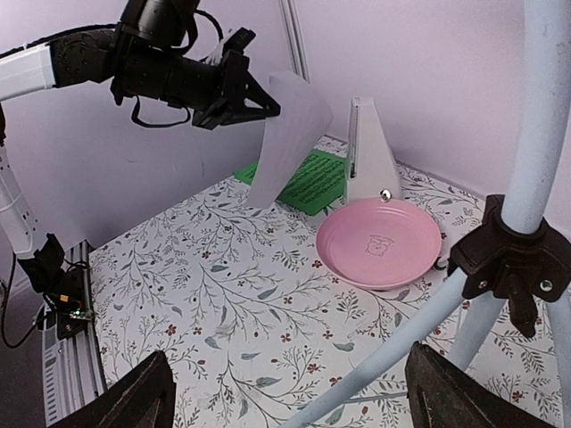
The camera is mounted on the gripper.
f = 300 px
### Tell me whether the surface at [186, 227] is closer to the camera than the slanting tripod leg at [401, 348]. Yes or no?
no

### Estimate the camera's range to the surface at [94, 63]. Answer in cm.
24.3

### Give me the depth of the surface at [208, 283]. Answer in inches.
19.1

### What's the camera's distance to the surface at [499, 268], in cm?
10.3

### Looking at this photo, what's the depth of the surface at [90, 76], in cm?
25.0

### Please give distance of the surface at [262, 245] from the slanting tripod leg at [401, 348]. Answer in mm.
413

